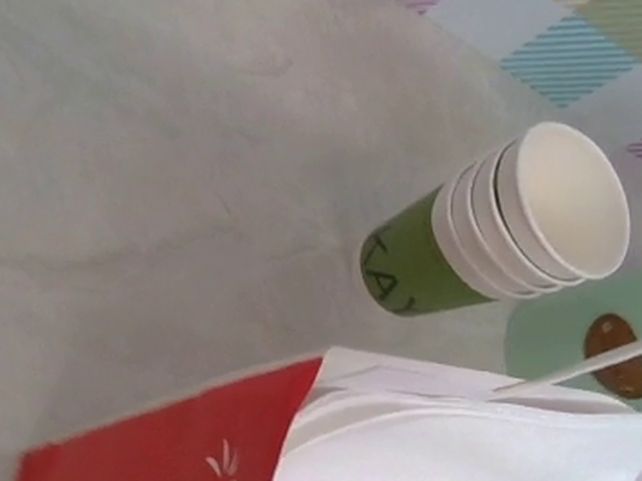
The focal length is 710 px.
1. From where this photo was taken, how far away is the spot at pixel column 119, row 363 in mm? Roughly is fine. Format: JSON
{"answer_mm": 384}
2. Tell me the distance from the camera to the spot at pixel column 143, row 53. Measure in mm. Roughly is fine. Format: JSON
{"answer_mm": 460}
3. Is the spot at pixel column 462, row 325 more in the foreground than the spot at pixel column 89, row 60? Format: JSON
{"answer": false}
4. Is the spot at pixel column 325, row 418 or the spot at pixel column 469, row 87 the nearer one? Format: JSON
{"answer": "spot at pixel column 325, row 418"}
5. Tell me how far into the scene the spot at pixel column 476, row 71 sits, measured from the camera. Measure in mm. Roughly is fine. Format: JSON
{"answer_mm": 657}
